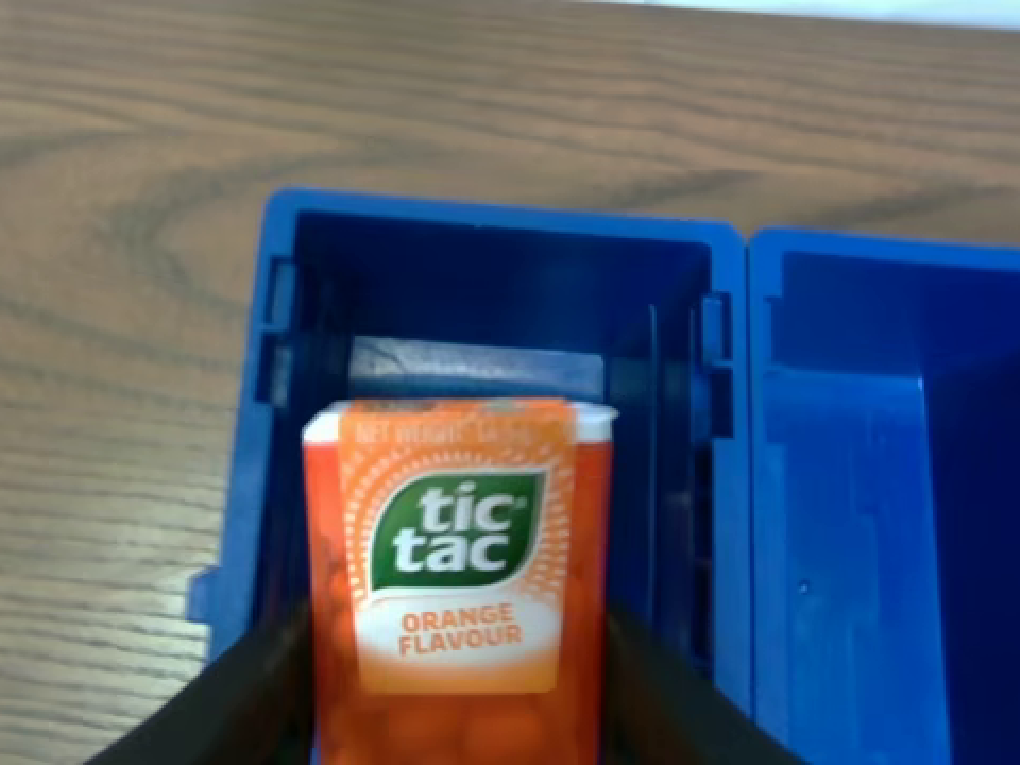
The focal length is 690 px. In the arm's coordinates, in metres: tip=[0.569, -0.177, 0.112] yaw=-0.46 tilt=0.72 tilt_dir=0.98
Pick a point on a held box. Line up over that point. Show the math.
Held box: pixel (457, 540)
Spot straight below the gripper: (443, 639)
Offset right in the image ~ 0.000 m
Offset up in the image ~ 0.013 m
Image right, in the arm's axes = (cos(yaw), sin(yaw)) = (cos(-0.46), sin(-0.46)) = (0.896, -0.444)
Image up, in the arm's axes = (-sin(yaw), cos(yaw)) = (0.444, 0.896)
Move = offset right * image right + offset up * image up = 0.000 * (0.896, -0.444) + 0.013 * (0.444, 0.896) = (0.006, 0.012) m
New position = tip + move = (0.569, -0.177) + (0.006, 0.012) = (0.575, -0.165) m
Distance to move = sqrt(0.006**2 + 0.012**2) = 0.013 m
Lined up already (within 0.02 m)? 0.013 < 0.02, so yes
